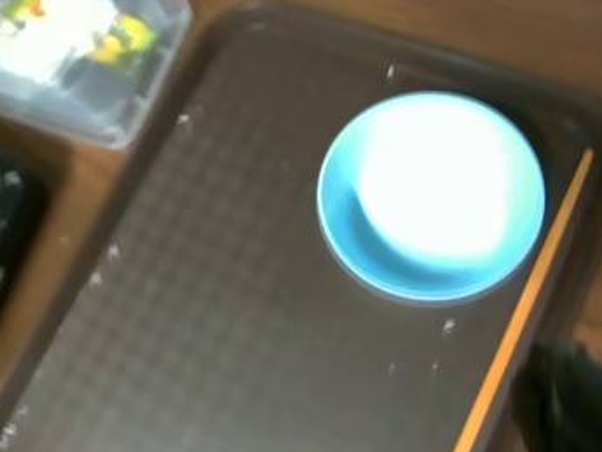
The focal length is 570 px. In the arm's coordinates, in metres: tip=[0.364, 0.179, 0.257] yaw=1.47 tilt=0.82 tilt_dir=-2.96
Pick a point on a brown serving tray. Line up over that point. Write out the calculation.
Brown serving tray: at (201, 346)
Where the gripper would land: (360, 392)
Gap right in the picture ≈ -0.100 m
Gap up in the picture ≈ 0.029 m
Picture right, in the arm's axes = (cos(yaw), sin(yaw)) = (cos(1.47), sin(1.47)) = (0.101, 0.995)
Picture up, in the arm's axes = (-sin(yaw), cos(yaw)) = (-0.995, 0.101)
Move = gap right × picture right + gap up × picture up = -0.100 × (0.101, 0.995) + 0.029 × (-0.995, 0.101) = (-0.039, -0.097) m
Goal = tip + move = (0.364, 0.179) + (-0.039, -0.097) = (0.325, 0.082) m
Length of the move = √((-0.039)² + (-0.097)²) = 0.105 m
Lined up to begin with (within 0.02 m)? 0.105 ≥ 0.02, so no
